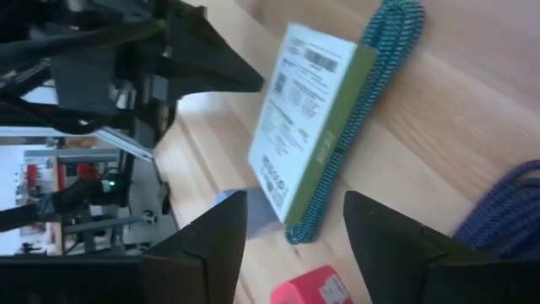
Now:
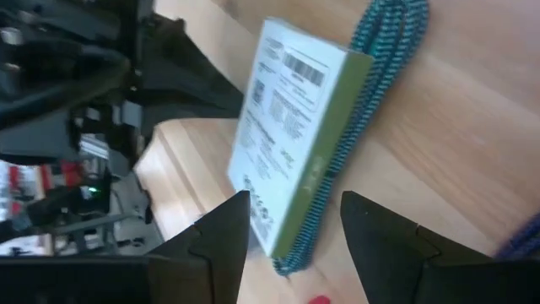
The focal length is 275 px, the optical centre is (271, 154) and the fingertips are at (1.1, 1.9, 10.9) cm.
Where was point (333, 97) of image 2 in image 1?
[344, 81]
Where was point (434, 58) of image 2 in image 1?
[429, 54]
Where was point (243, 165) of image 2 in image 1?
[263, 147]
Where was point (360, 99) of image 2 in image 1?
[366, 85]
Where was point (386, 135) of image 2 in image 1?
[388, 118]
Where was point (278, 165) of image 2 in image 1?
[295, 141]
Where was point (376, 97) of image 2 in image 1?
[380, 84]
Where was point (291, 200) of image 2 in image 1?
[305, 171]
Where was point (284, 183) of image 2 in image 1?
[300, 156]
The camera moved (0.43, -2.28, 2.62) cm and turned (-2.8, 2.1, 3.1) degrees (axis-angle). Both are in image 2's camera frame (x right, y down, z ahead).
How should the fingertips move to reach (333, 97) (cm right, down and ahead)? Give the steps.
In image 1: (344, 81)
Lens distortion: small
Corrected for the turn = (344, 81) rotated by (2.8, -2.1, -3.1) degrees = (330, 64)
Parallax in y = 64 - 97 = -33 px
Pixels from centre = 64 - 154 = -90 px
Depth = (focal length * move down - pixels from centre * move ahead) / parallax = (275 * (-2.28) - (-90) * 2.62) / (-33) = (-627 - (-235.8)) / (-33) = -391.2 / (-33) = 11.9 cm
Right of the camera = (x - centre x) * depth / focal length = (333 - 271) * 11.9 / 275 = 2.7 cm
Down from the camera = (y - centre y) * depth / focal length = (97 - 154) * 11.9 / 275 = -2.5 cm
Offset = (right, down, depth) - fingertips = (2.7, -2.5, 11.9) - (1.1, 1.9, 10.9) = (1.6, -4.4, 1.0) cm
Between the fingers? no
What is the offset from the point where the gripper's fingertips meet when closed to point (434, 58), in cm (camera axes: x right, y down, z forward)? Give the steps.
In image 1: (429, 54)
Lens distortion: small
Corrected for the turn = (429, 54) rotated by (2.8, -2.1, -3.1) degrees = (413, 32)
Parallax in y = 32 - 58 = -26 px
Pixels from centre = 32 - 154 = -122 px
Depth = (focal length * move down - pixels from centre * move ahead) / parallax = (275 * (-2.28) - (-122) * 2.62) / (-26) = (-627 - (-319.64)) / (-26) = -307.36 / (-26) = 11.8 cm
Right of the camera = (x - centre x) * depth / focal length = (434 - 271) * 11.8 / 275 = 7.0 cm
Down from the camera = (y - centre y) * depth / focal length = (58 - 154) * 11.8 / 275 = -4.1 cm
Offset = (right, down, depth) - fingertips = (7.0, -4.1, 11.8) - (1.1, 1.9, 10.9) = (5.9, -6.0, 0.9) cm
Between the fingers? no
